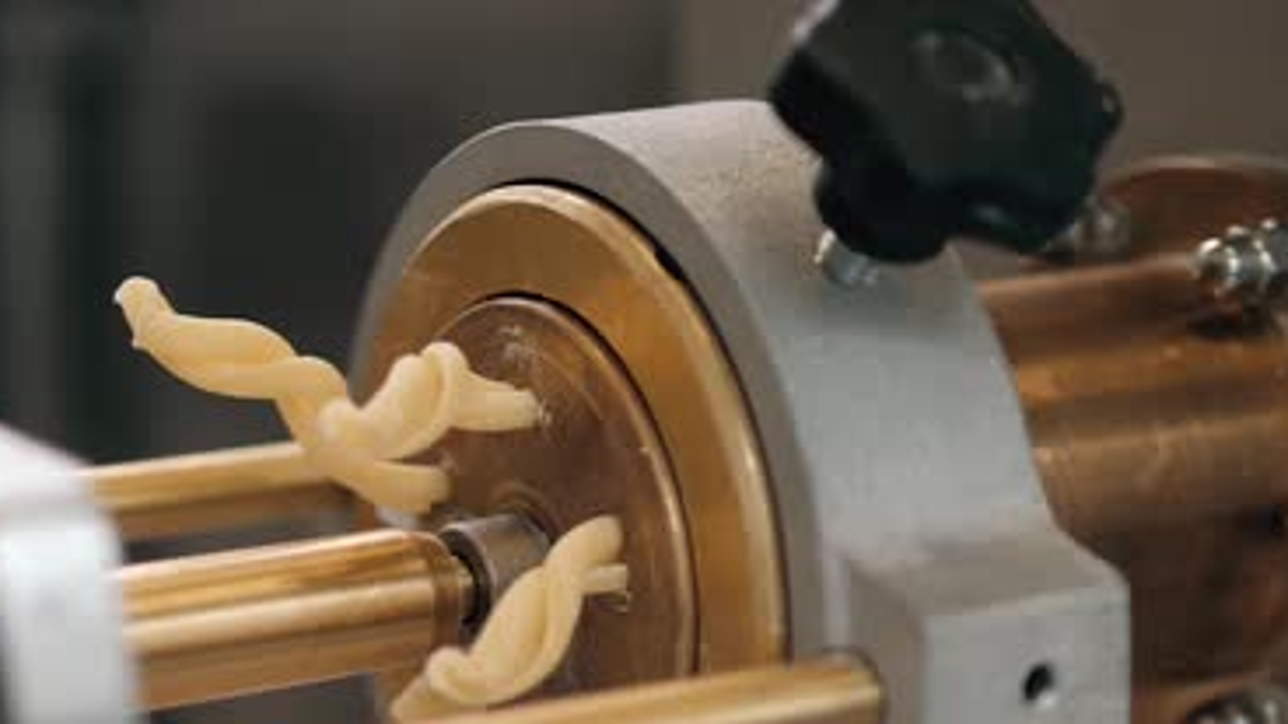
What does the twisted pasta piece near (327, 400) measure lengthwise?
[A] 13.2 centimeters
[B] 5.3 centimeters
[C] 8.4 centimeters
[B] 5.3 centimeters

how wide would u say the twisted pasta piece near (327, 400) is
1.2 centimeters

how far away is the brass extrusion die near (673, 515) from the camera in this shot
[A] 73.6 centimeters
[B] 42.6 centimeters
[B] 42.6 centimeters

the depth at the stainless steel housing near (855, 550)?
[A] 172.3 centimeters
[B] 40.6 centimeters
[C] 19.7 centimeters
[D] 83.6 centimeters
[B] 40.6 centimeters

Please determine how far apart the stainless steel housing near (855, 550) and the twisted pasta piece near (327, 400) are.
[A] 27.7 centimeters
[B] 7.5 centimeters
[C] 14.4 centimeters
[B] 7.5 centimeters

